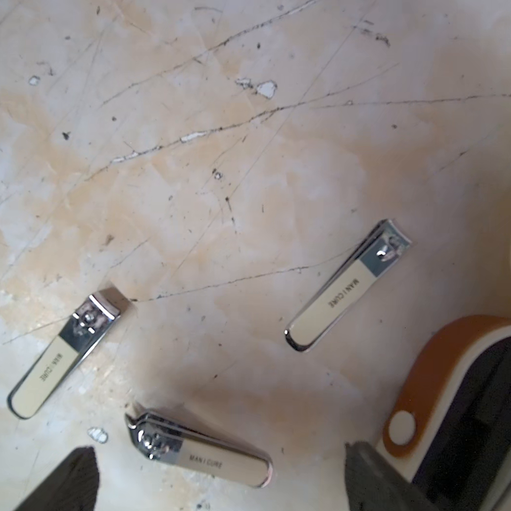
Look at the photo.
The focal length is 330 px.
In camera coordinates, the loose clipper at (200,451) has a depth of 13.1 centimeters.
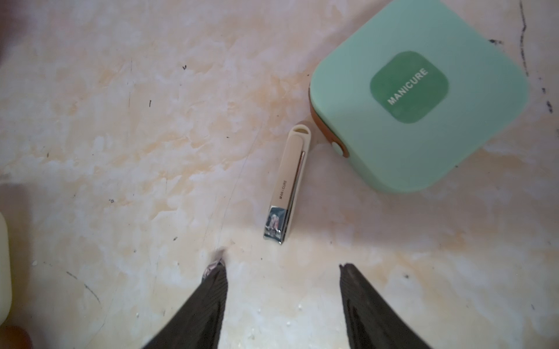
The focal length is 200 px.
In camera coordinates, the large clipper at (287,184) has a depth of 15.7 centimeters.
